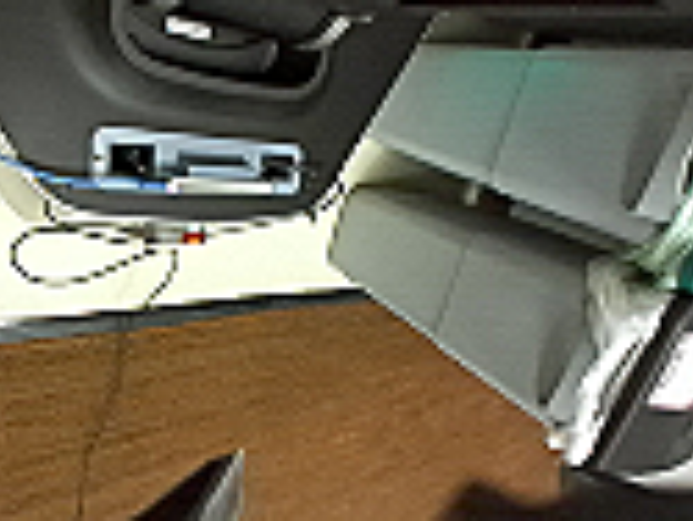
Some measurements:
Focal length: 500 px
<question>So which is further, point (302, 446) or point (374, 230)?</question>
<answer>point (302, 446)</answer>
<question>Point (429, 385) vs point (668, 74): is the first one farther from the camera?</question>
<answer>yes</answer>
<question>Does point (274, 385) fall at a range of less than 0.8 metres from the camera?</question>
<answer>no</answer>
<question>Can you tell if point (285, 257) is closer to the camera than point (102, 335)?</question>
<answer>no</answer>
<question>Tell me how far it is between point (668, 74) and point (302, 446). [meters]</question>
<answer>1.114</answer>
